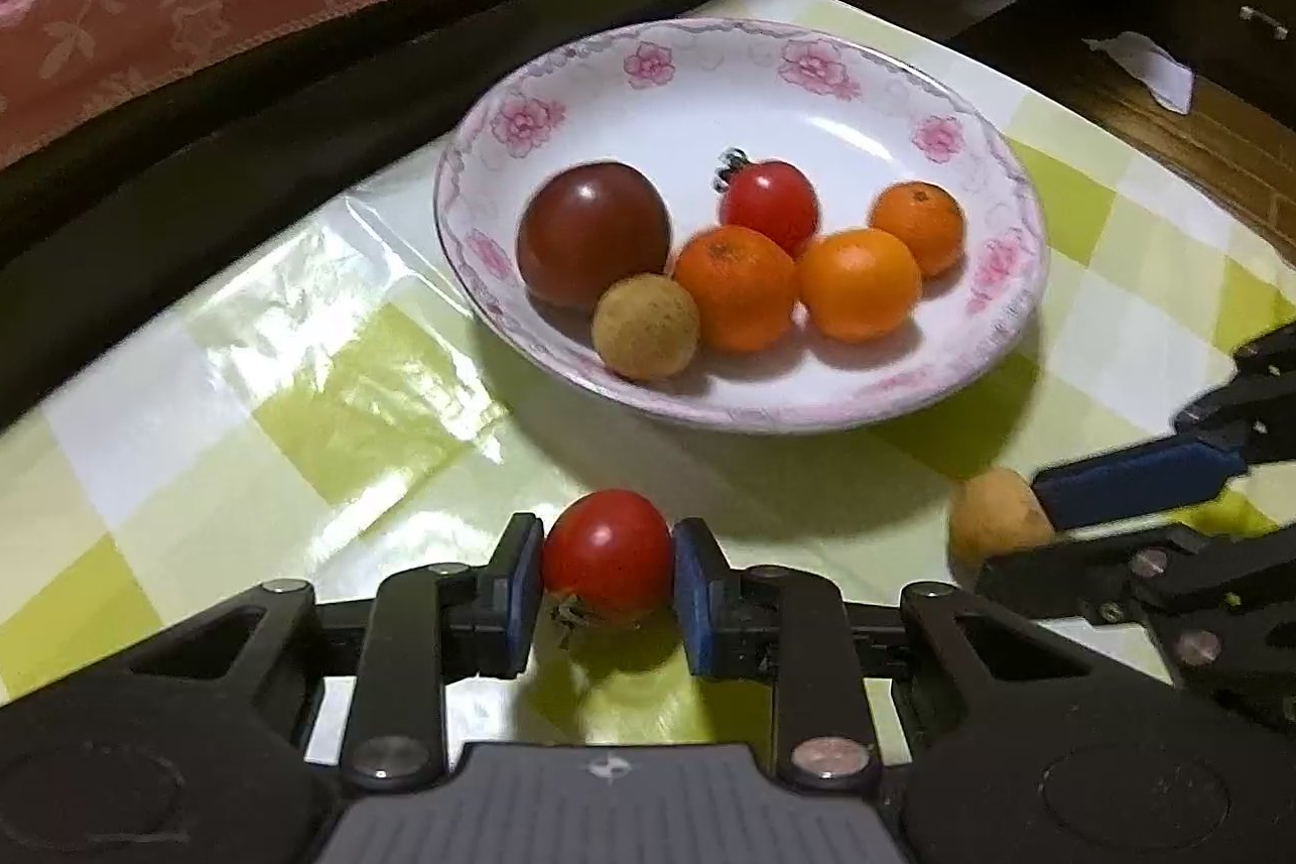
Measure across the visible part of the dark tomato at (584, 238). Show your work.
Physical size ≈ 4.3 cm
Opposite edges: (522, 276), (658, 194)
Size in pixels = √((658 - 522)² + (276 - 194)²) = 159 px
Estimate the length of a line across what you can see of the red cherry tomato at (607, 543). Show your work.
Physical size ≈ 2.9 cm
Opposite edges: (607, 490), (607, 627)
Size in pixels = 627 - 490 = 137 px
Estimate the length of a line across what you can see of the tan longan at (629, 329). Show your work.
Physical size ≈ 2.7 cm
Opposite edges: (591, 329), (700, 329)
Size in pixels = 700 - 591 = 109 px
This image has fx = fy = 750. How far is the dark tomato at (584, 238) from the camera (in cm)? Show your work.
Distance from the camera = focal length × physical size / size in pixels = 750 × 4.3 / 159 = 20.3 cm
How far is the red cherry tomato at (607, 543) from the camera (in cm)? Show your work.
Distance from the camera = focal length × physical size / size in pixels = 750 × 2.9 / 137 = 15.9 cm
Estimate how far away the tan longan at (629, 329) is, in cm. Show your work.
Distance from the camera = focal length × physical size / size in pixels = 750 × 2.7 / 109 = 18.6 cm
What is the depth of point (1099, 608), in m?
0.12
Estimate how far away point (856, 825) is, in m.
0.05
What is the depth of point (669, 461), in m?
0.19
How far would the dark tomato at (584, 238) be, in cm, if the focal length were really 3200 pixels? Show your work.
Distance from the camera = focal length × physical size / size in pixels = 3200 × 4.3 / 159 = 86.5 cm
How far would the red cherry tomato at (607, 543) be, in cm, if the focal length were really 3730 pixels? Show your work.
Distance from the camera = focal length × physical size / size in pixels = 3730 × 2.9 / 137 = 79.0 cm
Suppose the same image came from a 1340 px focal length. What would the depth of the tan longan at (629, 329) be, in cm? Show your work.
Distance from the camera = focal length × physical size / size in pixels = 1340 × 2.7 / 109 = 33.2 cm
